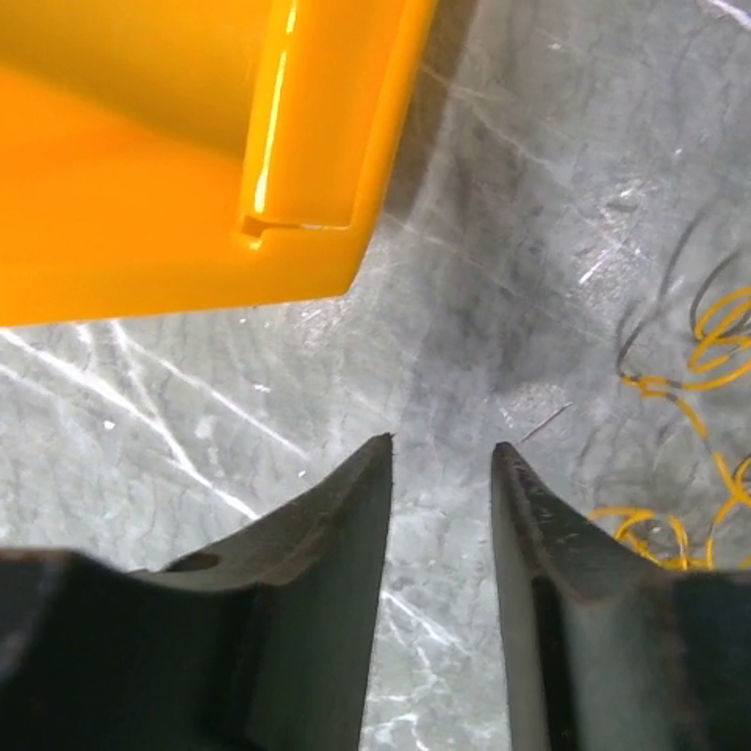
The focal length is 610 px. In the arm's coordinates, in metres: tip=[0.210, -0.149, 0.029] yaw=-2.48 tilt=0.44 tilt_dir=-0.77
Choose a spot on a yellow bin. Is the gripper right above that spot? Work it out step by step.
Yellow bin: pixel (177, 155)
Where the gripper would land: (450, 409)
Offset right in the image ≈ -0.056 m
Offset up in the image ≈ 0.068 m
Image right, in the arm's axes = (cos(yaw), sin(yaw)) = (cos(-2.48), sin(-2.48)) = (-0.789, -0.614)
Image up, in the arm's axes = (-sin(yaw), cos(yaw)) = (0.614, -0.789)
Move = offset right · image right + offset up · image up = -0.056 · (-0.789, -0.614) + 0.068 · (0.614, -0.789) = (0.086, -0.019) m
New position = tip + move = (0.210, -0.149) + (0.086, -0.019) = (0.296, -0.168) m
Distance to move = √(0.086² + (-0.019)²) = 0.088 m
Lined up (within 0.02 m)? 0.088 ≥ 0.02, so no
